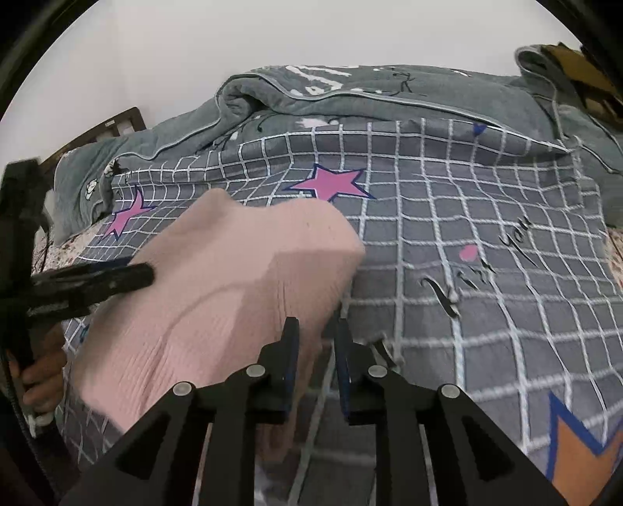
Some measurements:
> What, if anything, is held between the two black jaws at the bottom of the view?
Nothing is held between the two black jaws.
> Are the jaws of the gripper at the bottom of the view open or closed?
Open
> Find the depth of the rumpled grey blanket at pixel (351, 101). Give it in meters. Just the number.
0.323
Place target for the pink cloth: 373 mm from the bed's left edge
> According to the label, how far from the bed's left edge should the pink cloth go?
373 mm
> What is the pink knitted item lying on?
A grey checked bed cover
